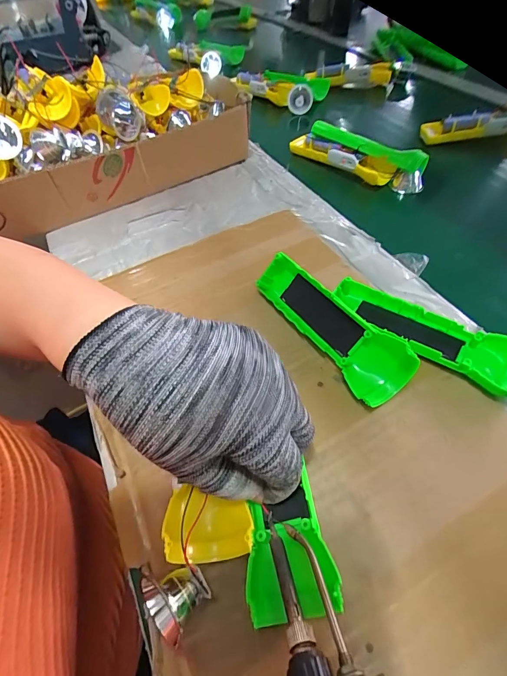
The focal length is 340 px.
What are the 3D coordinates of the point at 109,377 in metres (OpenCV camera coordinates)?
(-0.068, 0.019, 0.162)

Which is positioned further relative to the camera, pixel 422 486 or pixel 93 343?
pixel 422 486

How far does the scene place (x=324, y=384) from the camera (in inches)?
11.00

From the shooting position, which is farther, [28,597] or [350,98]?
[350,98]

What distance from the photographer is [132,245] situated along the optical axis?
1.361 feet

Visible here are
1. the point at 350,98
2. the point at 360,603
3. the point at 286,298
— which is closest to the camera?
the point at 360,603

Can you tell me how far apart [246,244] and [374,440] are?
0.247 metres

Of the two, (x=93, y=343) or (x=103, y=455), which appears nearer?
(x=93, y=343)

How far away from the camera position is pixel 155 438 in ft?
0.526

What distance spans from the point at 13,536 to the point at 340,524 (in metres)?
0.184

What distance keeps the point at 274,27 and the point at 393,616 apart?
1.358 metres

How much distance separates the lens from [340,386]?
0.907ft

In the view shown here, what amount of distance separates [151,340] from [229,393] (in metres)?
0.048

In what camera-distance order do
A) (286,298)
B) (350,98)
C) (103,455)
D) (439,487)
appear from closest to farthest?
(439,487) < (103,455) < (286,298) < (350,98)

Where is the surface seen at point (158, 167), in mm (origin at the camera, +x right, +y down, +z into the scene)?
(-129, -231, 464)

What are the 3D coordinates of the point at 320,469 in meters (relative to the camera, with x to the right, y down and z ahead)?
(0.047, 0.093, 0.241)

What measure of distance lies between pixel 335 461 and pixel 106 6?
233.2 centimetres

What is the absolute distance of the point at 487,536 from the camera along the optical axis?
210 millimetres

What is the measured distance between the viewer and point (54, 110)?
41.7 cm

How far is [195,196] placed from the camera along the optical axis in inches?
18.52

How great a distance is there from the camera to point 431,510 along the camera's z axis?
220mm

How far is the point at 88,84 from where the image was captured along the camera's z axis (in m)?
0.434

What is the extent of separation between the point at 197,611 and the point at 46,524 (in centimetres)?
10.1
